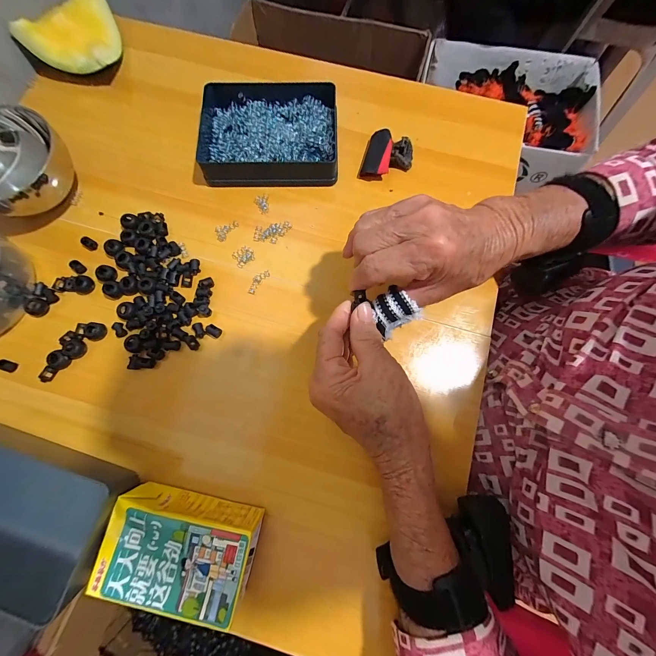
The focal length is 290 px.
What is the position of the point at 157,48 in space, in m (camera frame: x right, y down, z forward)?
(-0.217, -0.356, 0.365)

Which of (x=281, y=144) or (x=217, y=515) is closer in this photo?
(x=217, y=515)

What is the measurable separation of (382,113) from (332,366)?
1.085 feet

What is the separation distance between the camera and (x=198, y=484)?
25.1 centimetres

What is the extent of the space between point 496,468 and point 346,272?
22.9 centimetres

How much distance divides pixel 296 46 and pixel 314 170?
729mm

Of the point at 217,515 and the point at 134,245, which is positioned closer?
the point at 217,515

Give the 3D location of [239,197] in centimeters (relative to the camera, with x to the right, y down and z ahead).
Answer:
(-9.9, -14.5, 31.8)

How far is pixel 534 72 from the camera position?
2.288 feet

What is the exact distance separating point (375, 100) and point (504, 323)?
0.31 metres

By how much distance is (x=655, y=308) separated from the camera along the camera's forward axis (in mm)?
185

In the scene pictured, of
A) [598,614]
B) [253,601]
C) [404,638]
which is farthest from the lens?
[253,601]

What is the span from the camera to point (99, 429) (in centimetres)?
26.3

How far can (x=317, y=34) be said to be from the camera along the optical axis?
719 millimetres

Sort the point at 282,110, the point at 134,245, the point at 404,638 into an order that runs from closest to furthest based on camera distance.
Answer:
1. the point at 404,638
2. the point at 134,245
3. the point at 282,110

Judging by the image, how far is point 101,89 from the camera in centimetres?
35.2

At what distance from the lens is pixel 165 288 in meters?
0.29

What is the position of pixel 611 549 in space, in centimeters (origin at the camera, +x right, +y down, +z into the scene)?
(16.1, 12.6, 16.3)

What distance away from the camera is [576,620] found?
161 mm

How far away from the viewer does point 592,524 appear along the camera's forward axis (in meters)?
0.17

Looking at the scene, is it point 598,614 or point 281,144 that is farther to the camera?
point 281,144

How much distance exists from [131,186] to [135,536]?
1.113 ft

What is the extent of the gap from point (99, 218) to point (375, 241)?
30.8cm
